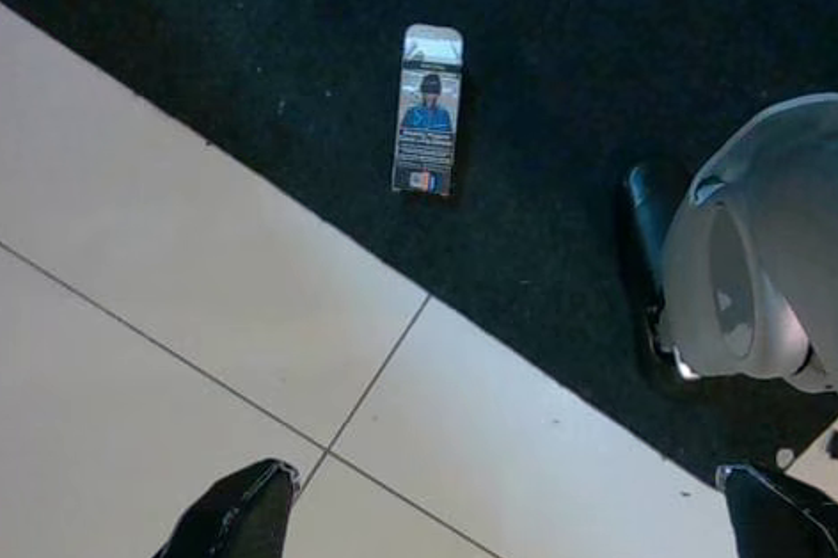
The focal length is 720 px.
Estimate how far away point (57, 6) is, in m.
0.58
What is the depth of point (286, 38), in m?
0.57
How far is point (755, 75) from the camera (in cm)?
55.6
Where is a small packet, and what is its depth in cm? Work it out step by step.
Location: (430, 52)
Endpoints: (421, 191), (435, 28)
Size in the image = sqrt((435 - 421)^2 + (191 - 28)^2) = 164 px
Physical size: about 12.2 cm
Depth = focal length * physical size / size in the image = 720 * 12.2 / 164 = 53.6 cm
